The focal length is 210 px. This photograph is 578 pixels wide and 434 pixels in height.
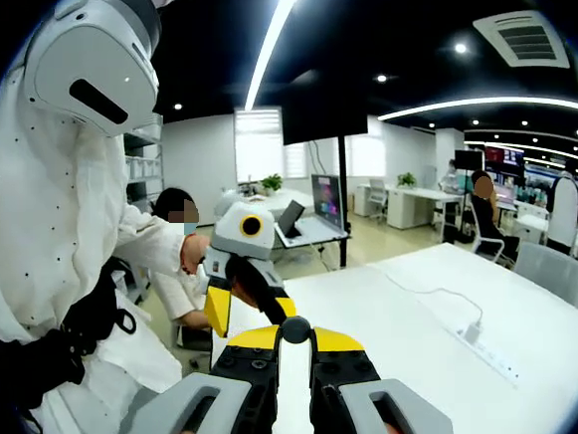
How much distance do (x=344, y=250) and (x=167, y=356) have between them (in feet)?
3.005

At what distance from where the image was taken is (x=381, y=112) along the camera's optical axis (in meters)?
4.537

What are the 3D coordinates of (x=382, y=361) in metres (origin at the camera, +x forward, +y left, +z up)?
(0.341, -0.201, -0.306)

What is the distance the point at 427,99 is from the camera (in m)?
3.226

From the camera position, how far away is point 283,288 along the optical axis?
23.6cm

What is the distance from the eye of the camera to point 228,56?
2.179m

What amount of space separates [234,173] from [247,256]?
425.4cm

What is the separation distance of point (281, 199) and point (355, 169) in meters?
2.865

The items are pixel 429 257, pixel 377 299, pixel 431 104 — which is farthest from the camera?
pixel 431 104

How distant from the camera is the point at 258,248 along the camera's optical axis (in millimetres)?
258

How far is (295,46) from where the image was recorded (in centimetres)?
211.7

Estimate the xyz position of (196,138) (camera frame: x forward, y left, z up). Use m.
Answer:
(3.894, 1.918, 1.644)

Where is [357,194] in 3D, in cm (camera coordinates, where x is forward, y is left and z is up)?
(467.2, -157.6, 52.3)

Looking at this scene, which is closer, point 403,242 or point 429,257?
point 429,257

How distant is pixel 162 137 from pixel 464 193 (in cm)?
594.4

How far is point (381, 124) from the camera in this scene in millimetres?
4784

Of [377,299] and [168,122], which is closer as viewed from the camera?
[377,299]

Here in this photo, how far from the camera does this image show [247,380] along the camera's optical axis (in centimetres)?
5.2

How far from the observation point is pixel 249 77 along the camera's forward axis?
9.537ft

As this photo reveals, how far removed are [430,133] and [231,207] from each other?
7120mm

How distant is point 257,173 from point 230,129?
113.1cm

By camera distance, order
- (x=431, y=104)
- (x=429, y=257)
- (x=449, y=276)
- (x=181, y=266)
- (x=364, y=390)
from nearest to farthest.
(x=364, y=390) → (x=181, y=266) → (x=449, y=276) → (x=429, y=257) → (x=431, y=104)

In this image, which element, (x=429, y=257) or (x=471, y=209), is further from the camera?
(x=471, y=209)
